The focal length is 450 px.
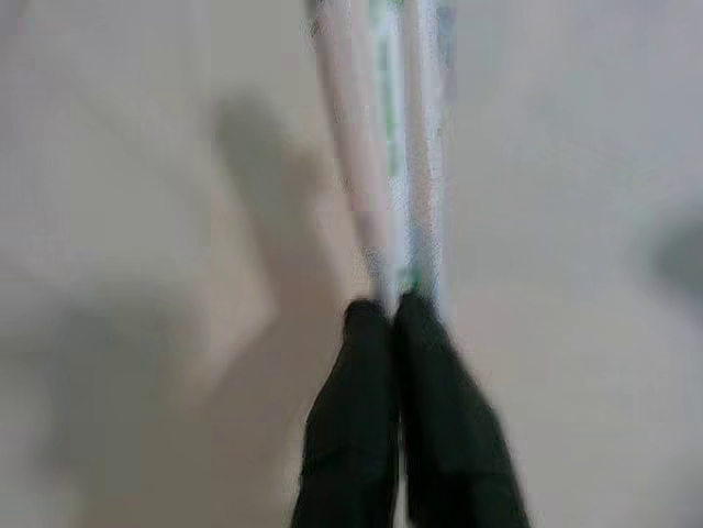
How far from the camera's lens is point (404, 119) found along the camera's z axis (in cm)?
9.5

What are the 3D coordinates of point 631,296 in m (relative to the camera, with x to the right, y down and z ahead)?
(0.108, 0.013, 0.175)

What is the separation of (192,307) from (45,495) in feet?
0.248

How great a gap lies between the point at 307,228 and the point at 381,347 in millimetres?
107

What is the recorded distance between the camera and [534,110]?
0.199 metres

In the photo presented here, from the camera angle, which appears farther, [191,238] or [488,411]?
[191,238]

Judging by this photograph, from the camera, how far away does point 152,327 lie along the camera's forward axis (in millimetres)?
165

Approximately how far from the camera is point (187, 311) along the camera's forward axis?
0.548 feet

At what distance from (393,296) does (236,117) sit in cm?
13.4

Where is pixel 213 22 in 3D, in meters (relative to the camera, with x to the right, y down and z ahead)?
(-0.066, -0.112, 0.207)

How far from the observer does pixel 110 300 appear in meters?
0.167

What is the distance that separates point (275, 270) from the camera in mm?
173

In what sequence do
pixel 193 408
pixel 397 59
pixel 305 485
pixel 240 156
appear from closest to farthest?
pixel 305 485 < pixel 397 59 < pixel 193 408 < pixel 240 156

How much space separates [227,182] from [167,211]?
0.027 m

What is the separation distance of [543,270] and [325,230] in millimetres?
87

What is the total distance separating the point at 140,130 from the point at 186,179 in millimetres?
32

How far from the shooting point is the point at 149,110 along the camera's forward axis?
0.633 feet

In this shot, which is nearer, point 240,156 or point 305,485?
point 305,485

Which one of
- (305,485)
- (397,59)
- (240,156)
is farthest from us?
(240,156)

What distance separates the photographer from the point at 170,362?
0.529 feet

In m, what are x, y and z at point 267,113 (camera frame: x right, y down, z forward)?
(-0.038, -0.065, 0.194)

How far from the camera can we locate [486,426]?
66 mm

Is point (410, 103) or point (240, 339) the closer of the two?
point (410, 103)
